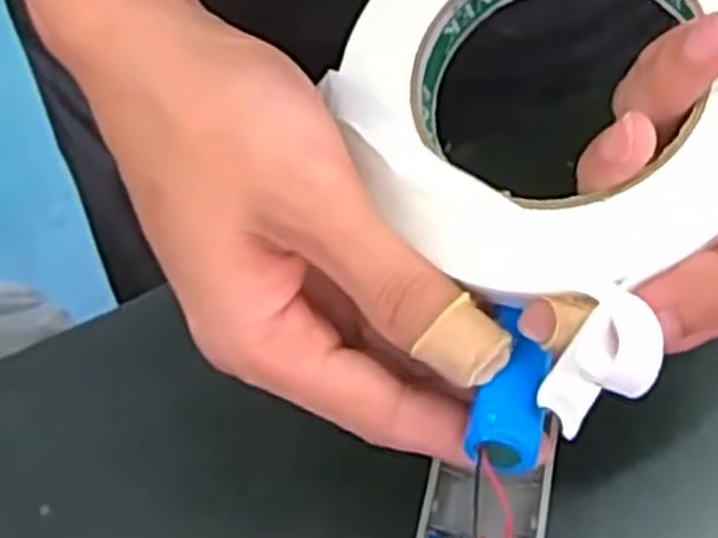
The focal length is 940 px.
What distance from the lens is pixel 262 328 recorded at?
0.741ft

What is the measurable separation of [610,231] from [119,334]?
0.18 metres

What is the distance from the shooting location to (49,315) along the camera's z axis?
551mm

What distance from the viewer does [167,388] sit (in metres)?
0.32

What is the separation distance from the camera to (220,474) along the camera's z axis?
30.3cm

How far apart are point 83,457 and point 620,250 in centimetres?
18.7

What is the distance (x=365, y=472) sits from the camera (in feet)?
0.97

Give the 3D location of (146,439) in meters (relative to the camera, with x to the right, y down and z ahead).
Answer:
(-0.066, 0.053, 0.314)

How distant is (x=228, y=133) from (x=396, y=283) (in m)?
0.05

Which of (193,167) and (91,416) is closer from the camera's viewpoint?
(193,167)

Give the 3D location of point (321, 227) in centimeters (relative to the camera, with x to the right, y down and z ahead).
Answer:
(-0.8, -1.0, 22.0)

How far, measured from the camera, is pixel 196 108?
22.4 centimetres

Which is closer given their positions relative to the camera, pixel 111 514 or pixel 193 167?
pixel 193 167

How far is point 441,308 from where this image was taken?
8.88 inches

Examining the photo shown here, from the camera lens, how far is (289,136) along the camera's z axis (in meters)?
0.22

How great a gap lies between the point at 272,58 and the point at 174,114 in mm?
28

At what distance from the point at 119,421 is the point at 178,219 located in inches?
4.67

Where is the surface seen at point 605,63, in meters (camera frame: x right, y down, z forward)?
(0.114, -0.095, 0.420)

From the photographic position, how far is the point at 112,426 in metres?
0.32

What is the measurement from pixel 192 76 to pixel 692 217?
0.12 metres
